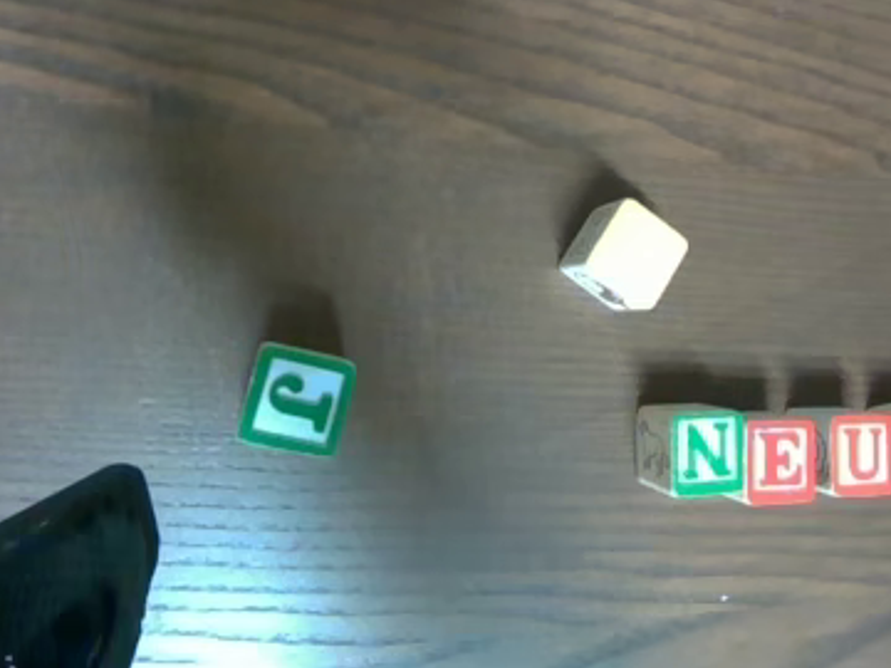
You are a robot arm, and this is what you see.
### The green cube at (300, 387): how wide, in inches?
1.2 inches wide.

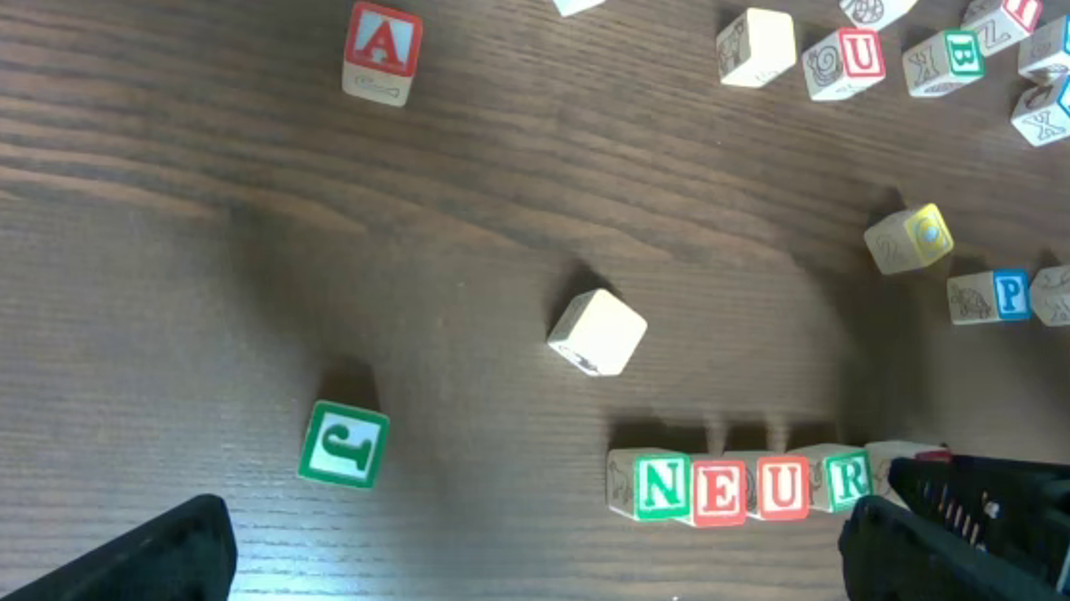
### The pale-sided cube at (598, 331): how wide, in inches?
1.5 inches wide.

